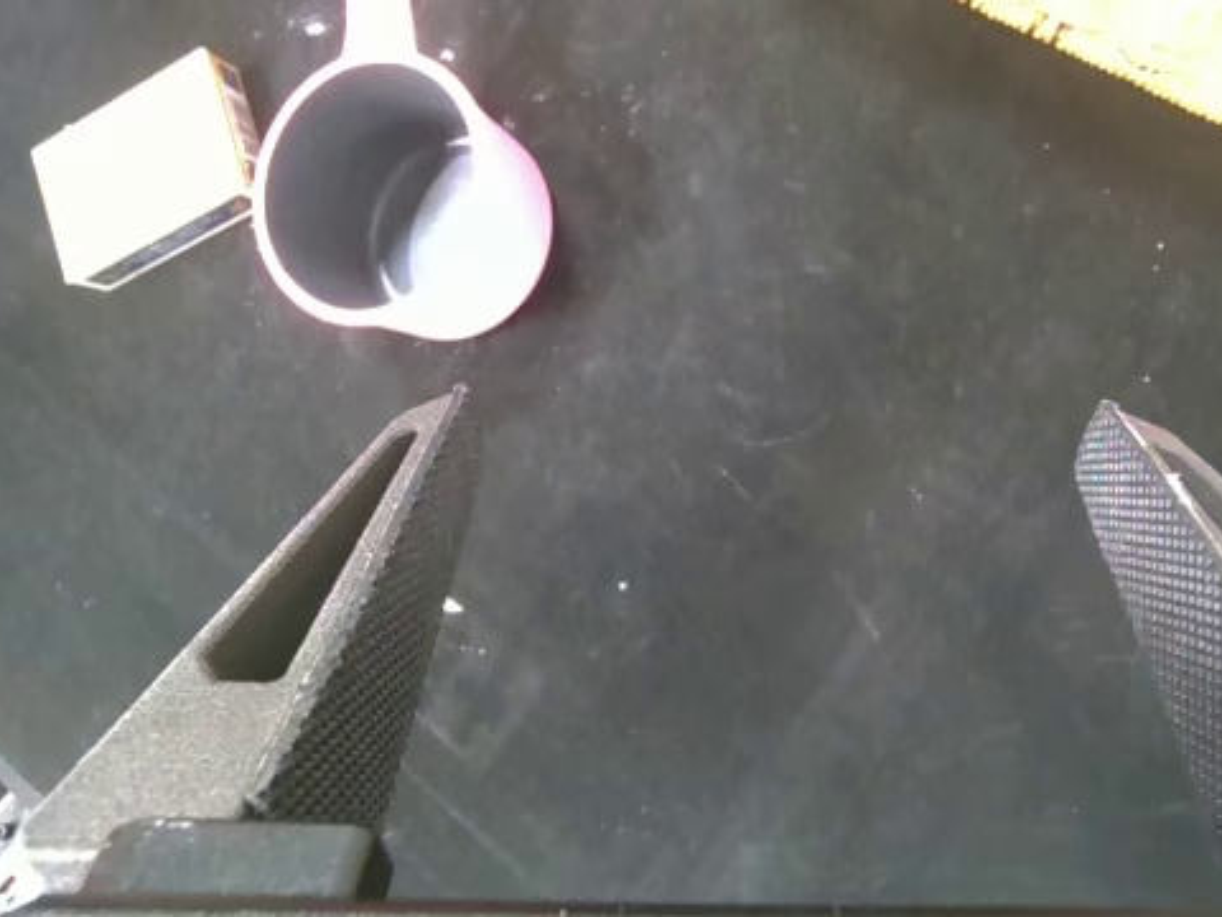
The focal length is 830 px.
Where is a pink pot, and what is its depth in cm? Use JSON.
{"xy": [406, 205], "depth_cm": 31.9}
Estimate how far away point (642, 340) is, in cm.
29.3
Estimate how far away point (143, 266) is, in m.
0.35
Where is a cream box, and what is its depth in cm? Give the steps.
Location: (143, 166)
Opposite edges: (111, 102), (188, 246)
Size in pixels = sqrt((188 - 111)**2 + (246 - 102)**2) = 163 px
Real size ~ 6.6 cm
Depth = focal length * real size / size in pixels = 830 * 6.6 / 163 = 33.6 cm
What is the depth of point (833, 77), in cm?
27.7
